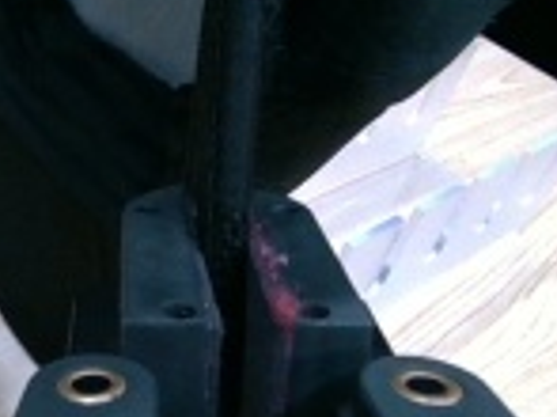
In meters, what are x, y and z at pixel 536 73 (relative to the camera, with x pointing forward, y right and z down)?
(0.573, 0.163, -0.088)

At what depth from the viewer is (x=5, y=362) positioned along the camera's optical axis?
0.250 m

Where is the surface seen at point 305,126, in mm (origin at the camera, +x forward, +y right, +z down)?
(118, 3, -11)

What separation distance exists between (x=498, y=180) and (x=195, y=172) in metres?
0.246

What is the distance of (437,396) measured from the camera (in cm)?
7.6

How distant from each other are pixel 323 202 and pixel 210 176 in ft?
0.901

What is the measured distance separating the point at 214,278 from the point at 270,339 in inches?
0.64

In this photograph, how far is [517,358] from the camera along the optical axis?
0.342 meters

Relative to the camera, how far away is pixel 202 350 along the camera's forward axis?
0.260ft

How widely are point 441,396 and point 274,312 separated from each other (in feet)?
0.056

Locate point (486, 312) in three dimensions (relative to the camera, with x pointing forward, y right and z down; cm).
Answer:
(35.7, 8.3, 4.3)

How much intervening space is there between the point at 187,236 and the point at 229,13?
2.6 centimetres

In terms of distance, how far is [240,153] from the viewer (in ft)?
0.310

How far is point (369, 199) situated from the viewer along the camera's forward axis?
0.394 m

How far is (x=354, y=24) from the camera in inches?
3.79

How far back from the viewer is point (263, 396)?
85 millimetres

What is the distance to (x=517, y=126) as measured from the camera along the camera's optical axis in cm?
50.4
